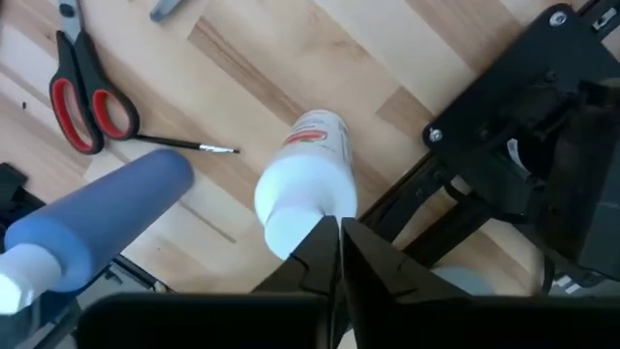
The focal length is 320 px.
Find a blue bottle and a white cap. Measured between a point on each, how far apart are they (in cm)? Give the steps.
Blue bottle: at (65, 240), depth ≈ 16.8 cm
White cap: at (31, 271), depth ≈ 15.4 cm
Offset in the image plane ≈ 1.4 cm
Depth offset = 16.8 − 15.4 = 1.4 cm
Straight-line distance = √(offset in the image plane² + depth offset²) = √(1.4² + 1.4²) = 2.0 cm
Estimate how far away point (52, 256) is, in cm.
16.5
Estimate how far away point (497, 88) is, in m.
0.228
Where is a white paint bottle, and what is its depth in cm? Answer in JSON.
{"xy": [304, 192], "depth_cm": 15.5}
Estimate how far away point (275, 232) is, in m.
0.147
